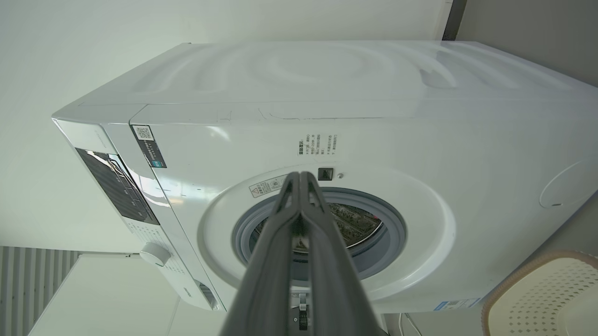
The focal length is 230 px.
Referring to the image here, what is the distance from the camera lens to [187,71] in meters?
0.424

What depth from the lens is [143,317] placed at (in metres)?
1.110

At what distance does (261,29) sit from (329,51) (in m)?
0.305

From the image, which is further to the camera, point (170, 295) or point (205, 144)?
point (170, 295)

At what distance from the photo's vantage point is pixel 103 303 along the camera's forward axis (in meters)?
1.165

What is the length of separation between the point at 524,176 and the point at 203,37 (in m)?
0.862

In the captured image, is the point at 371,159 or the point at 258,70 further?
the point at 258,70

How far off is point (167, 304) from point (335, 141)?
1.339 m

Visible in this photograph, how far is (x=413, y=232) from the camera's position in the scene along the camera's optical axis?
433mm

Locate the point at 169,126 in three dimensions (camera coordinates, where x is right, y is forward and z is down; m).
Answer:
(-0.150, 0.271, -0.046)

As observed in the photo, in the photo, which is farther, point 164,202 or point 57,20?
point 57,20

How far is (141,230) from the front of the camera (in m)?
0.425

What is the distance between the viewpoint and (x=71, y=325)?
3.518ft

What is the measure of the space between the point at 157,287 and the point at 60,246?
720 millimetres

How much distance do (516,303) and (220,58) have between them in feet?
2.545

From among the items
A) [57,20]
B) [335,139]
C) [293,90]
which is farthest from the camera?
[57,20]

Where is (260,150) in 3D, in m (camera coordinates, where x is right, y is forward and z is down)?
(-0.046, 0.291, -0.019)

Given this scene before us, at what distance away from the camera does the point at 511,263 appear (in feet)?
1.577

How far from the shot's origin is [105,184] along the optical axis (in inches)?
13.86

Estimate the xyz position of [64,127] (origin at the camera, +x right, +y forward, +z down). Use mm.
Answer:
(-298, 285, -49)

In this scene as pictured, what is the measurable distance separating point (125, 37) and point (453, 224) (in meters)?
1.015

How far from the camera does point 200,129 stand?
10.76 inches

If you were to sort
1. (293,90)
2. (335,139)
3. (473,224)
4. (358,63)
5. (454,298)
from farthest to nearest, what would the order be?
1. (454,298)
2. (358,63)
3. (473,224)
4. (293,90)
5. (335,139)
